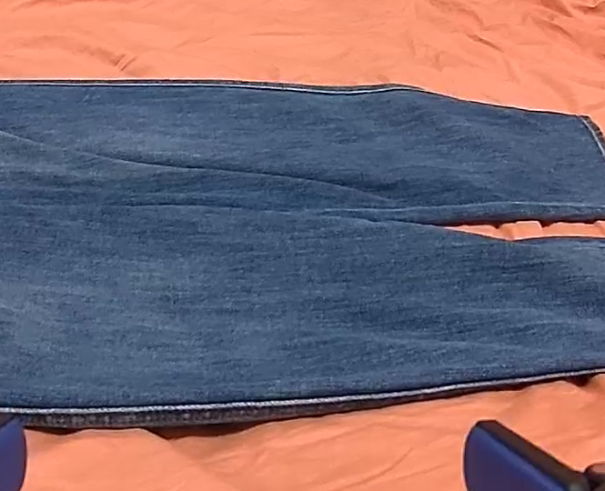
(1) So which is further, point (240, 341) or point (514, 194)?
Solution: Point (514, 194)
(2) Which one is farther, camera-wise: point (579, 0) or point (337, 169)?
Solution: Point (579, 0)
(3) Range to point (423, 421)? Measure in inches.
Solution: Approx. 15.6 inches
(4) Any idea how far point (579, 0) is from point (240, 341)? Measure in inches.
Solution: Approx. 33.6 inches
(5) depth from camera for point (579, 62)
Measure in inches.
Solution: Approx. 32.1 inches
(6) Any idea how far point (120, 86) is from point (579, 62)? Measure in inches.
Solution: Approx. 22.5 inches
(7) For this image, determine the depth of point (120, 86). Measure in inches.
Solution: Approx. 25.2 inches
